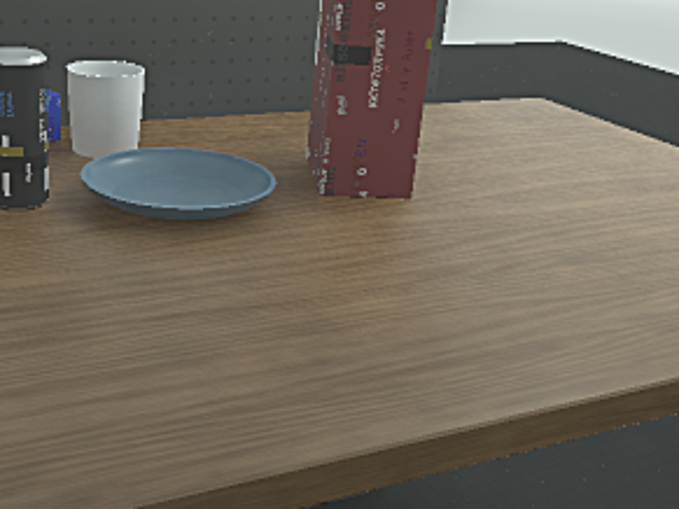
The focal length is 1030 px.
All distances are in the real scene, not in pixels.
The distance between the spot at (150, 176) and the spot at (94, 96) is 4.1 in.
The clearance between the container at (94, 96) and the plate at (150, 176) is 1.8 in.
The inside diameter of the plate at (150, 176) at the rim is 6.7 in.
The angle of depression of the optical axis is 22 deg.
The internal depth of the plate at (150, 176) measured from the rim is 0.7 in.
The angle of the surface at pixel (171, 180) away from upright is 88 deg.
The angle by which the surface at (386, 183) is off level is 90 deg.
